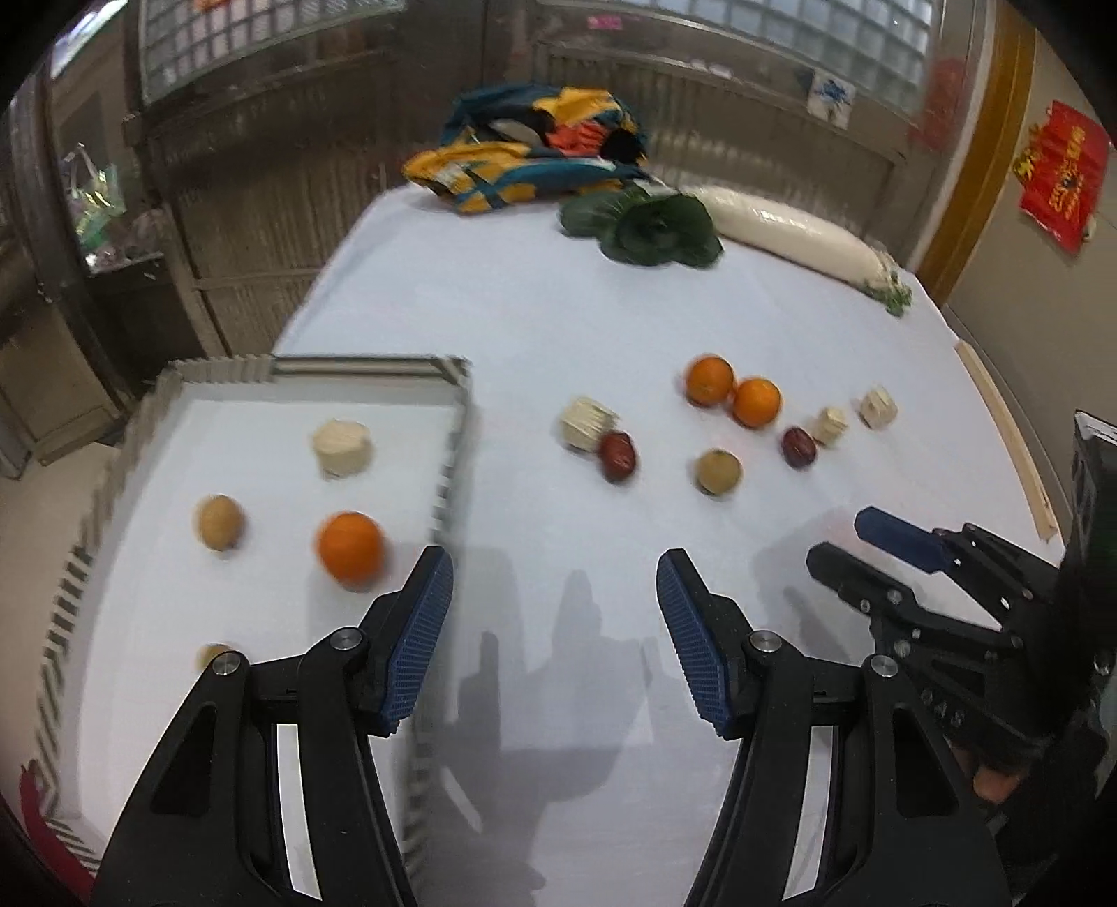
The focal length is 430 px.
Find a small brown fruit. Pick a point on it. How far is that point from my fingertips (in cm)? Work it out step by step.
Where the fingertips would meet: pixel (552, 567), depth ~ 13.1 cm
Small brown fruit: pixel (618, 455), depth ~ 21.9 cm
Forward = object depth - fingertip depth = 21.9 - 13.1 = 8.8 cm
Right of the fingertips ~ 3.4 cm
Down from the fingertips ~ -3.5 cm
Total distance = sqrt(forward**2 + right**2 + down**2) = sqrt(8.8**2 + 3.4**2 + (-3.5)**2) = 10.1 cm
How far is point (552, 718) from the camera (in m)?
0.152
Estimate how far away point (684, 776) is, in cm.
13.7
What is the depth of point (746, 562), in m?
0.203
